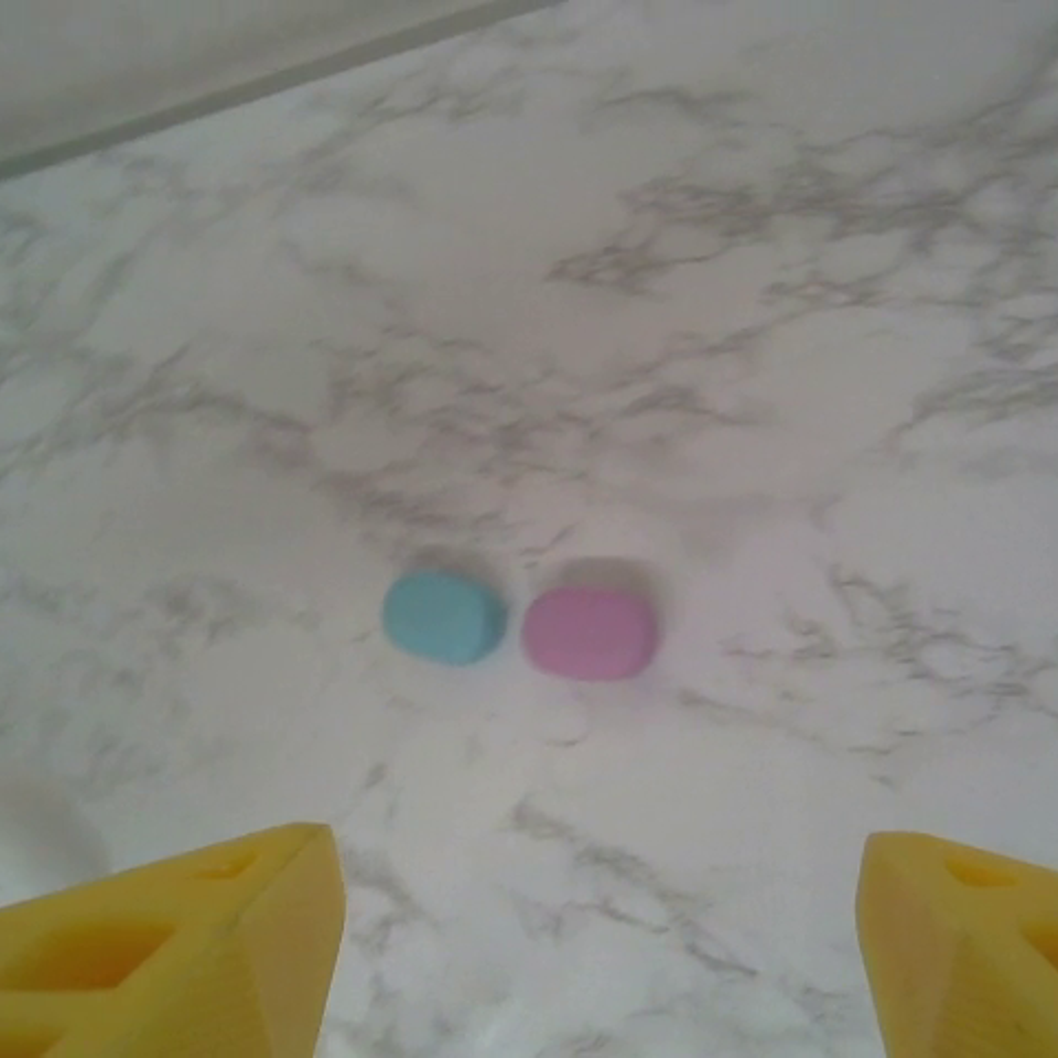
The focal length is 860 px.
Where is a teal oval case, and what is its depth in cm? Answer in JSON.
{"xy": [441, 618], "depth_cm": 41.0}
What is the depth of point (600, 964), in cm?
37.4
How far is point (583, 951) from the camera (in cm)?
37.8
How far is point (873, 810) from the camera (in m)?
0.344
